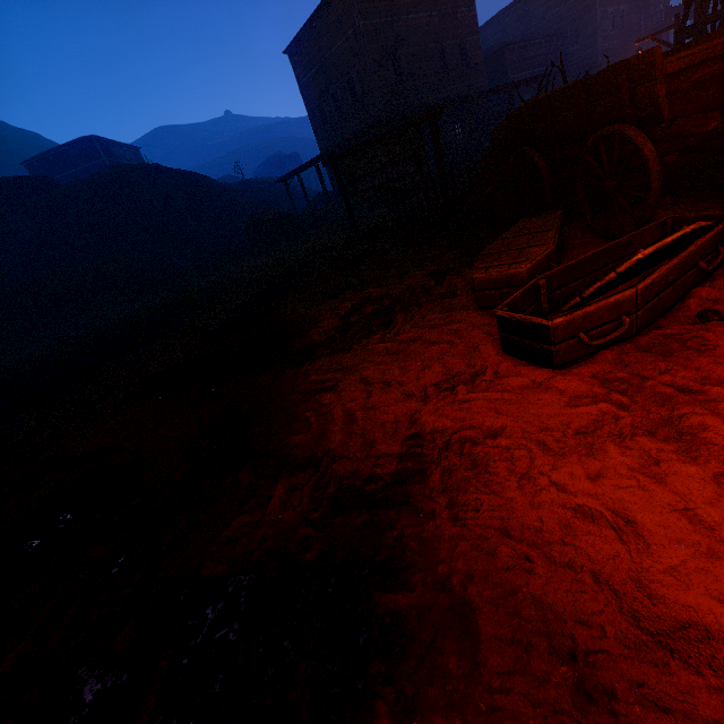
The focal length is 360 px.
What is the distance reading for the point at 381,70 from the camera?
2122cm

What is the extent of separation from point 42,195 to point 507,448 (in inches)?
1503

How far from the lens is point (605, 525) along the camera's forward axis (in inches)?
55.9

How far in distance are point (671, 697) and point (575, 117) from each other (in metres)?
5.17

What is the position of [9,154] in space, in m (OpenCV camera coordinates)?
(-58.50, -34.46, 60.09)

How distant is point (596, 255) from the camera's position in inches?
117

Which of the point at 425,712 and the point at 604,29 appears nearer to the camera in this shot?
the point at 425,712

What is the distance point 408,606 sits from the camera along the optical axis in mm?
1388

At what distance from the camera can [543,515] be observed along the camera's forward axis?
4.99 feet

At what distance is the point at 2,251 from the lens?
2281cm

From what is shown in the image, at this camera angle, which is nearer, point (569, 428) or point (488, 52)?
point (569, 428)

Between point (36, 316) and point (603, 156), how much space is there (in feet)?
74.1

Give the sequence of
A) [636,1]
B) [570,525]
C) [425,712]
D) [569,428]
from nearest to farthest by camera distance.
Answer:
[425,712], [570,525], [569,428], [636,1]

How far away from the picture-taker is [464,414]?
226 centimetres

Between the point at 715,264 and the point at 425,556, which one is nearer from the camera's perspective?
the point at 425,556

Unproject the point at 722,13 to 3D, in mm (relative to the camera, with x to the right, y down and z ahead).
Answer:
(10560, -10228, 10609)

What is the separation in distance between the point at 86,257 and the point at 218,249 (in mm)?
7716

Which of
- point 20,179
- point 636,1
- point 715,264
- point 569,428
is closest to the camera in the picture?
point 569,428

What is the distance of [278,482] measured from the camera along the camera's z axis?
88.7 inches

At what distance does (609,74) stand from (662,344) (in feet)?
9.94

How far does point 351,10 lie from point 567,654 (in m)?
27.6

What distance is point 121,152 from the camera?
41.9 metres

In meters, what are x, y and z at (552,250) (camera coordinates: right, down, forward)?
(1.79, -1.05, 3.40)
